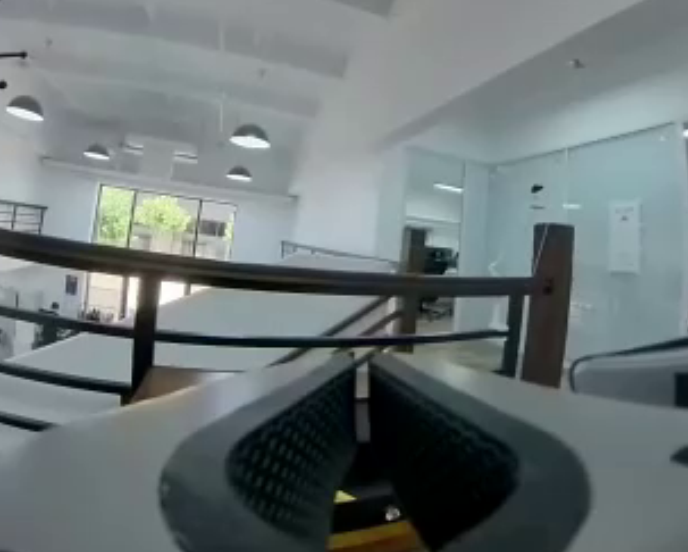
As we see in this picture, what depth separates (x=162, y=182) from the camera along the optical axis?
18.951 ft

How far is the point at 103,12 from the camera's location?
312.4cm

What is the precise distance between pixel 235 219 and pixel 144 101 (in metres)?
2.805

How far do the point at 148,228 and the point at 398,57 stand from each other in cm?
529.5

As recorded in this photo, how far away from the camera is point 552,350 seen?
1.570 meters

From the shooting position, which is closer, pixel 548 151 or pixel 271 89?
pixel 548 151

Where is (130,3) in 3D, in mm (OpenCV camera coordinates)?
(-2883, -3304, 3114)

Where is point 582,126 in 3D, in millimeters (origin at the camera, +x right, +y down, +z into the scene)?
(2443, -1399, 2788)

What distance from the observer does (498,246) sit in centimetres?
420.2

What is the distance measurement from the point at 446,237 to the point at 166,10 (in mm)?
4783

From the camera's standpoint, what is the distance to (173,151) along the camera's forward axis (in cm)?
560.5

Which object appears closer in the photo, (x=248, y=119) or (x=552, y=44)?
(x=552, y=44)

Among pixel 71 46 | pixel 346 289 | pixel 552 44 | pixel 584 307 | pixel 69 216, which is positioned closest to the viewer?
pixel 346 289

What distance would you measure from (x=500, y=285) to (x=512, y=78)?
127.5 cm

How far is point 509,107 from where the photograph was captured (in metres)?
3.537

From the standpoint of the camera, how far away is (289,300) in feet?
9.040

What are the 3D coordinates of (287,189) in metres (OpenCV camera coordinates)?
(-1.070, -1.568, 6.186)

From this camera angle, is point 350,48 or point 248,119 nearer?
point 350,48

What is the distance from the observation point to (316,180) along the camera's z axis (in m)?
5.523

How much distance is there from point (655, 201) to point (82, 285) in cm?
1029.9

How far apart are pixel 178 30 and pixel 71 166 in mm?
3933

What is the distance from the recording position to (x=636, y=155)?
2447mm

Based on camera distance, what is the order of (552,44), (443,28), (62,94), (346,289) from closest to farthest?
(346,289) → (552,44) → (443,28) → (62,94)
